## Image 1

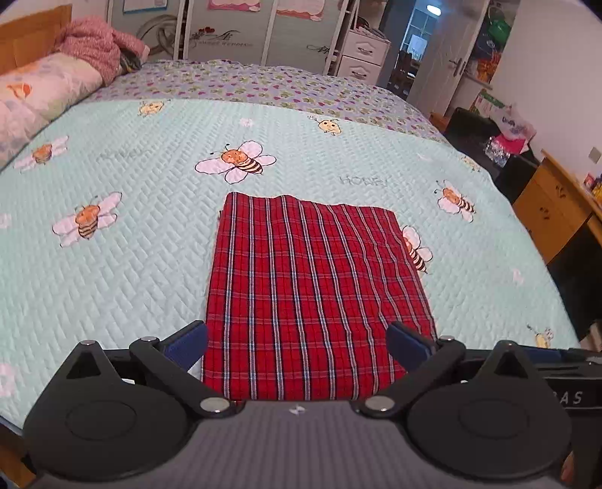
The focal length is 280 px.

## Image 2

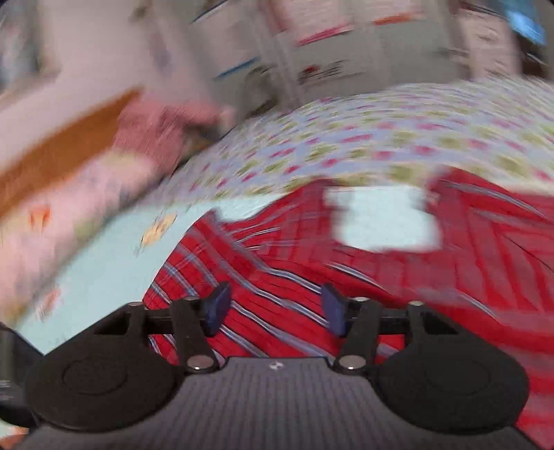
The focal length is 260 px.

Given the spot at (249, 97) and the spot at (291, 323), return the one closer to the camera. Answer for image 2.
spot at (291, 323)
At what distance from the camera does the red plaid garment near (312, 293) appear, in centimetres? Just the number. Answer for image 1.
33.0
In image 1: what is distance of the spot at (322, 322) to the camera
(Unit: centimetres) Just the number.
30.2
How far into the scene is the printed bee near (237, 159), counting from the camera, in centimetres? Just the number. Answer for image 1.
57.0
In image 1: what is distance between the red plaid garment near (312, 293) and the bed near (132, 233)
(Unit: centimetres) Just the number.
29.4
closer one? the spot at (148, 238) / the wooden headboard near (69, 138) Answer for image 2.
spot at (148, 238)
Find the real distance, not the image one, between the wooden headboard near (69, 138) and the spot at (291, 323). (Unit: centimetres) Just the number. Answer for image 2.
141.2
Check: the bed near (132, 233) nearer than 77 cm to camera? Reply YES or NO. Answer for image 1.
YES
